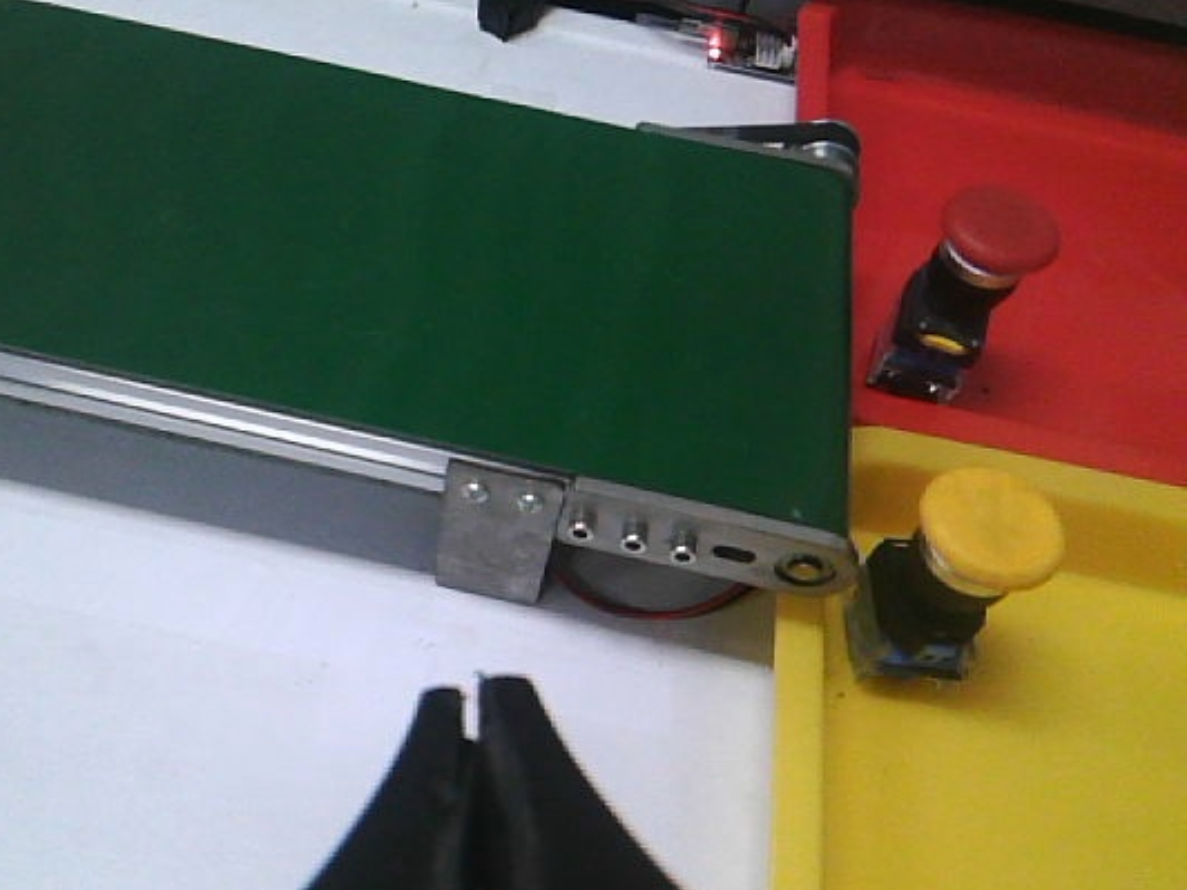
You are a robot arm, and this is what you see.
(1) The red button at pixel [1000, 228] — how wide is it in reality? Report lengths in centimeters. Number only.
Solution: 3.8
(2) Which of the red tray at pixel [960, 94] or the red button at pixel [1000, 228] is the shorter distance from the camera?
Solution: red button
